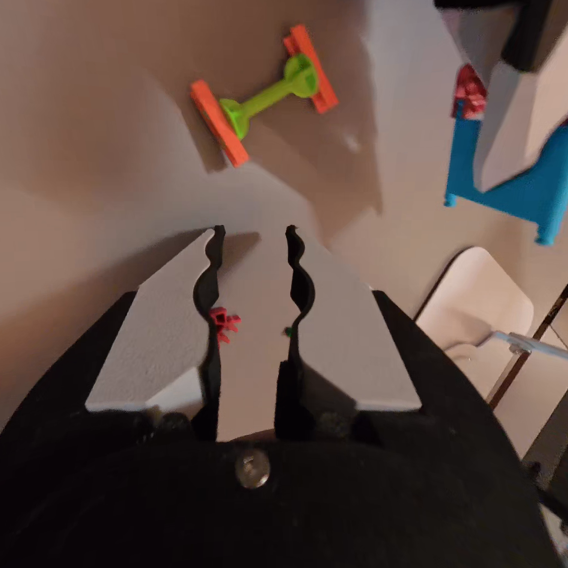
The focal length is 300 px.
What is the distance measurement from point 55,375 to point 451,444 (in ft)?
0.271

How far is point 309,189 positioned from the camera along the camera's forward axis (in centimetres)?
17.2

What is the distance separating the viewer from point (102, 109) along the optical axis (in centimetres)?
11.2

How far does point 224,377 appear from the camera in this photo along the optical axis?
18.8 cm

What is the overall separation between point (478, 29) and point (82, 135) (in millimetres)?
161

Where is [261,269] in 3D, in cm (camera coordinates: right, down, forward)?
(-1.5, -0.9, 17.5)

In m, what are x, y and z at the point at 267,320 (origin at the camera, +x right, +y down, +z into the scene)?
(-0.013, 0.021, 0.189)

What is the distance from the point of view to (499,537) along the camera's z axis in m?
0.051

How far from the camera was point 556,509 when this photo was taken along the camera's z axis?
3.490 feet

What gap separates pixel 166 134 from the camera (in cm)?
12.6

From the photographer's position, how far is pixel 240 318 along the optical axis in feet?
0.570

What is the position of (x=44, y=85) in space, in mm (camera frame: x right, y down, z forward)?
(-92, -76, 100)

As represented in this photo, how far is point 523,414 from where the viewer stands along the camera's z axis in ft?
1.411

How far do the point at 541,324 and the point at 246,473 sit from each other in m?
0.443

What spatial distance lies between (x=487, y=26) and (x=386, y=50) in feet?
0.217

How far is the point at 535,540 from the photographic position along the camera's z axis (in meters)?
0.053

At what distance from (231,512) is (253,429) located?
7.07 inches

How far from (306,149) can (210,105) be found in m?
0.060
